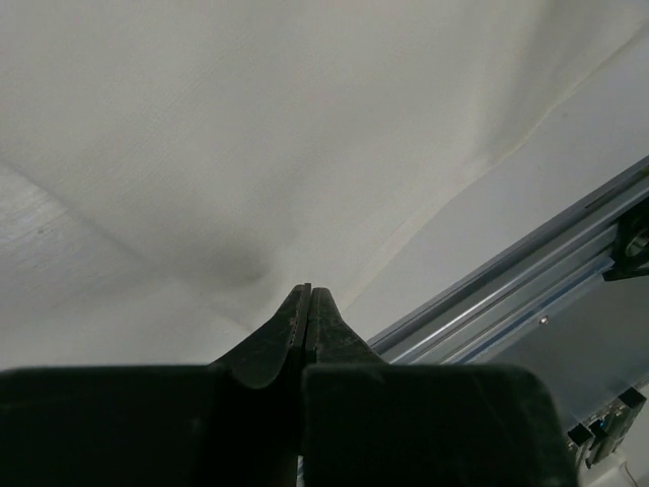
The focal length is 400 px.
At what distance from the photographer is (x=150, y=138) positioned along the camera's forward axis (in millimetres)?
129

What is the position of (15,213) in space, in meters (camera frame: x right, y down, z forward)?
(-0.100, -0.011, 0.125)

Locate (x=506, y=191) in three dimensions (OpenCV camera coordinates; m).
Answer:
(0.104, -0.034, 0.230)

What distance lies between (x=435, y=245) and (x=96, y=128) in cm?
17.5

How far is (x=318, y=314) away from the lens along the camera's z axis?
11.0 cm

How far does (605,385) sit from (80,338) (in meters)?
0.685

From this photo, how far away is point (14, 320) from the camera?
0.477 feet

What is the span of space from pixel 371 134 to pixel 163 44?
0.275 feet

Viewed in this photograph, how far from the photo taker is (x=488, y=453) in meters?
0.029

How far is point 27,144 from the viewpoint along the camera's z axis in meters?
0.116

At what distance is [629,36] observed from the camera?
200 millimetres

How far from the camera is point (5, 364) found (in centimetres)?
15.4

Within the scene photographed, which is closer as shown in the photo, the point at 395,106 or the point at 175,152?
the point at 175,152

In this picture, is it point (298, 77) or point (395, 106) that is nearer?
point (298, 77)

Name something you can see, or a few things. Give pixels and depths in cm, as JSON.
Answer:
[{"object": "cloth", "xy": [304, 152], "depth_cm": 15.7}]

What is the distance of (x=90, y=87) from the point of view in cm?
11.5

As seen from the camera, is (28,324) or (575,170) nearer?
(28,324)

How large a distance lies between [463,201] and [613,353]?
439 mm
